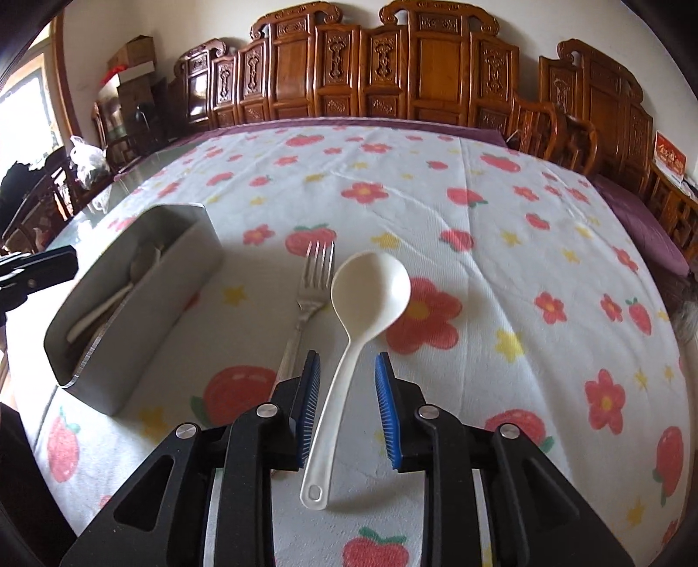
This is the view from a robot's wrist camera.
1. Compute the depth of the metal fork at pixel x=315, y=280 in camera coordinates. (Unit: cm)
22.0 centimetres
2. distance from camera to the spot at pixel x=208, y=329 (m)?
0.194 metres
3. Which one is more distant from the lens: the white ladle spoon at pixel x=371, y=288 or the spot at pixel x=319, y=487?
The white ladle spoon at pixel x=371, y=288
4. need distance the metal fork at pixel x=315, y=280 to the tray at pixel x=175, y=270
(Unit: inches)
4.7 inches
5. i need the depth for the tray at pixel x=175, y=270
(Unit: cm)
18.7 centimetres
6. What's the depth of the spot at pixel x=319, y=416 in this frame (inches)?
5.8 inches
